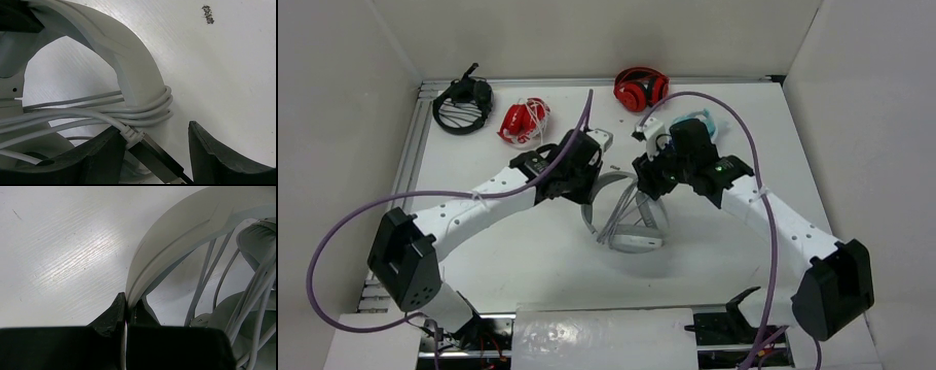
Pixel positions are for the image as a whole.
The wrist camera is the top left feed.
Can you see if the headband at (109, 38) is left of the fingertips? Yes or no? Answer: yes
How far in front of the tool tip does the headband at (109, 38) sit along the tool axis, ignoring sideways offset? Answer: Roughly 3 centimeters.
